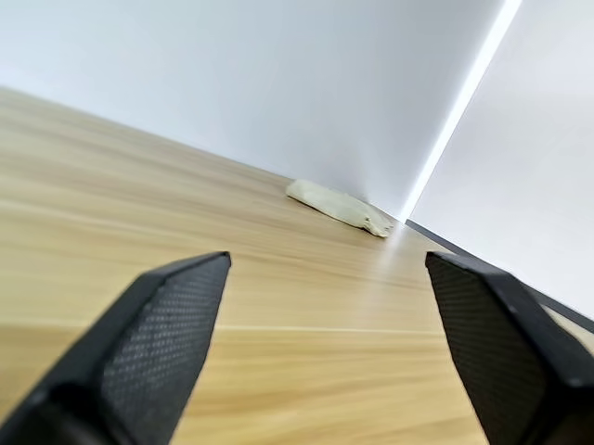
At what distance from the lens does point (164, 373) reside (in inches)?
2.51

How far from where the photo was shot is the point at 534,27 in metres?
0.71

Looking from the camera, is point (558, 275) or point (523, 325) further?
point (558, 275)

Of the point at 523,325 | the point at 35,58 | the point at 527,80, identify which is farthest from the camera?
the point at 527,80

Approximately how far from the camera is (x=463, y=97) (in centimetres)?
82.2

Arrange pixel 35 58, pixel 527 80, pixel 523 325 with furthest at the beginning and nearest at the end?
1. pixel 527 80
2. pixel 35 58
3. pixel 523 325

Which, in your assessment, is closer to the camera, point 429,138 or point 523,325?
point 523,325

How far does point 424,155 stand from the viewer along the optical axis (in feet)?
2.82

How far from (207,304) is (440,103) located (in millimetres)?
931

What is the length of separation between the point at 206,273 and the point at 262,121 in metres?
0.64

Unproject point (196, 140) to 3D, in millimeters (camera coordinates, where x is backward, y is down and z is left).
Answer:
(-634, -225, 243)

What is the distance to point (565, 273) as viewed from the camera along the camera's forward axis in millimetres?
631

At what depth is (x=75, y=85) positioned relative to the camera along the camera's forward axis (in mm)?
523

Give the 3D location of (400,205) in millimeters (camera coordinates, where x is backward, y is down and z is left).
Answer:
(-907, -113, -309)

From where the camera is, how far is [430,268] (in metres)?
0.10

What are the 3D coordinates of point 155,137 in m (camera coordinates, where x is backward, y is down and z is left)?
(-0.601, -0.219, 0.317)

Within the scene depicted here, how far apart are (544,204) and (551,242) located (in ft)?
0.30

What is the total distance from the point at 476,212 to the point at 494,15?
0.55 meters

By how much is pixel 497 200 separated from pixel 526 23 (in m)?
0.47

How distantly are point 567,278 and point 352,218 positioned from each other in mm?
514

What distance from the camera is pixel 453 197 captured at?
823 mm

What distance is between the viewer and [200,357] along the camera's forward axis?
0.267 ft

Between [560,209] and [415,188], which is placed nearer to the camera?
[560,209]
